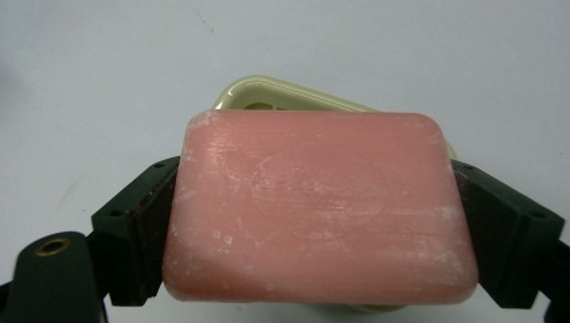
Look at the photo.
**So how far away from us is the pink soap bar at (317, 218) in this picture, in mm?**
68

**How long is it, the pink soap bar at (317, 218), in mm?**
71

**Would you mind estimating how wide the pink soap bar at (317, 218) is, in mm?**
48

